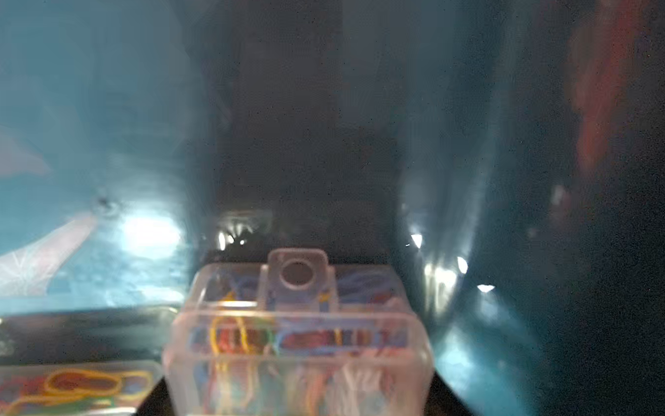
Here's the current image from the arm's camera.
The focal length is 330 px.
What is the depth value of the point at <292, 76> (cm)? 6.0
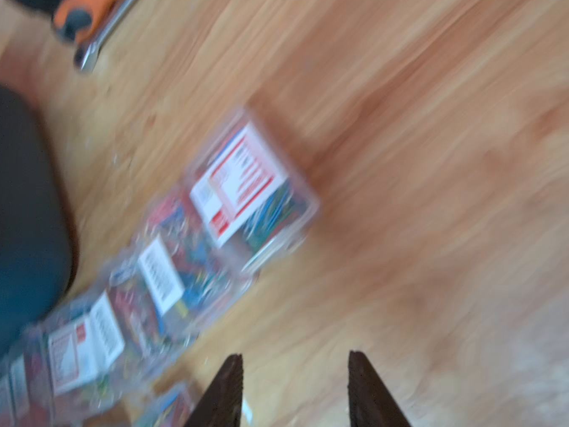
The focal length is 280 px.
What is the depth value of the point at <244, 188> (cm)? 13.9
